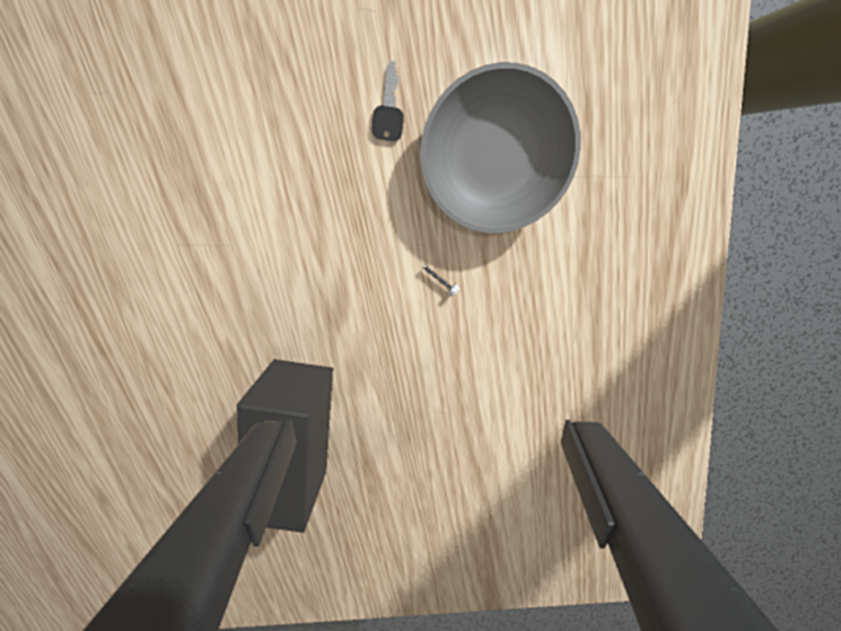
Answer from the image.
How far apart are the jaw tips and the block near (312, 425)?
I'd put it at 8.1 in.
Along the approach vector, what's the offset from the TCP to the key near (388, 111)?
8.6 in.
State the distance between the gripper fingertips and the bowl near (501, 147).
The gap is 8.7 in.
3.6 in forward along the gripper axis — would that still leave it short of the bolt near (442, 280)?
yes
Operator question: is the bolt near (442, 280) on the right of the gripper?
yes
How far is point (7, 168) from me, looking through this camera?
About 11.4 in.
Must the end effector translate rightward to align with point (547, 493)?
yes
